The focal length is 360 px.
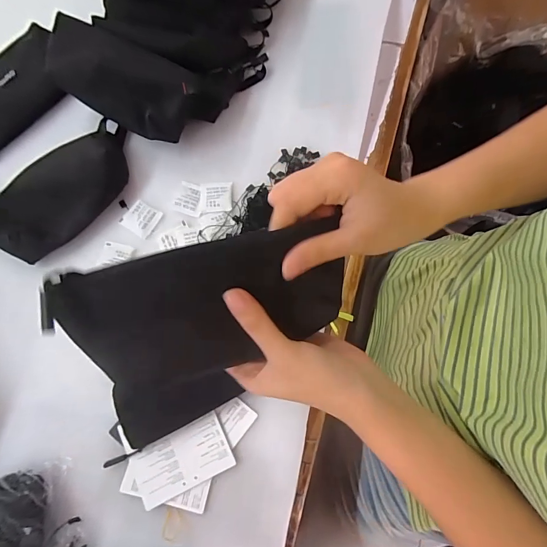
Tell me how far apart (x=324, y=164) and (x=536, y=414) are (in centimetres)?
21.2

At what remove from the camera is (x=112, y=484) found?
36.5 cm

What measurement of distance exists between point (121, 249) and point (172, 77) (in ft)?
0.671

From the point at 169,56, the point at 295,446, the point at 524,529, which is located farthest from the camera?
the point at 169,56

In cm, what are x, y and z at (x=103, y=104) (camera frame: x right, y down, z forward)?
(-19.9, -19.8, 45.4)

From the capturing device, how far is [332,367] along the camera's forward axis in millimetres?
241

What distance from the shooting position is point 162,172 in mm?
472

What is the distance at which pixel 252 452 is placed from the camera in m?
0.363

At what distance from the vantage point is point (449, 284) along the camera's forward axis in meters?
0.348

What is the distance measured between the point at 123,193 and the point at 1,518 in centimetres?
35.8

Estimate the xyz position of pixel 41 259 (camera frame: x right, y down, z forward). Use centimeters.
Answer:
(-27.4, -1.5, 44.7)

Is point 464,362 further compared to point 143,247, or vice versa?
point 143,247

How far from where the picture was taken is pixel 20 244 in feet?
1.470

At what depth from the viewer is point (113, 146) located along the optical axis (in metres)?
0.452

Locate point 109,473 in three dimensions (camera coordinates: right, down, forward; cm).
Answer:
(-16.8, 20.7, 36.8)

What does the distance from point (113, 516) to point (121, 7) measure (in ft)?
1.931

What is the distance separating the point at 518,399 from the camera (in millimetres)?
234

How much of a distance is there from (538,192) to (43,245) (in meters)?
0.522

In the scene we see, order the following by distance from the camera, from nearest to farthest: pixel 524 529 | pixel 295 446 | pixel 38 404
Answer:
pixel 524 529 < pixel 295 446 < pixel 38 404

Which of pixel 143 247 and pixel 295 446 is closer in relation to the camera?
pixel 295 446

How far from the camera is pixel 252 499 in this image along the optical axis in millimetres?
354

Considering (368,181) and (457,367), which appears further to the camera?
(457,367)

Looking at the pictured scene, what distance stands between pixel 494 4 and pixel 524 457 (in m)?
0.937
